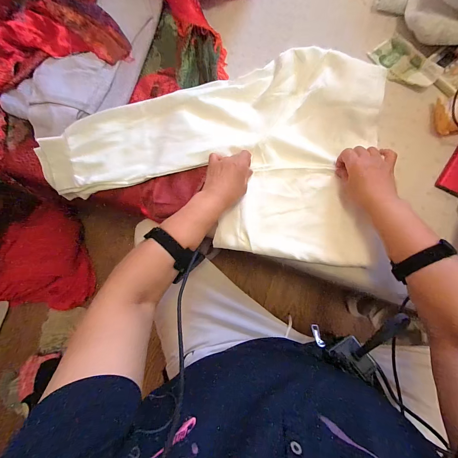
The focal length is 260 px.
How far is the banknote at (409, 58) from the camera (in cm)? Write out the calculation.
Opposite edges: (378, 45), (431, 85)
Physical size ≈ 12.1 cm
Size in the image = √((431 − 378)² + (85 − 45)²) = 66 px
Depth = focal length × physical size / size in the image = 260 × 12.1 / 66 = 47.7 cm
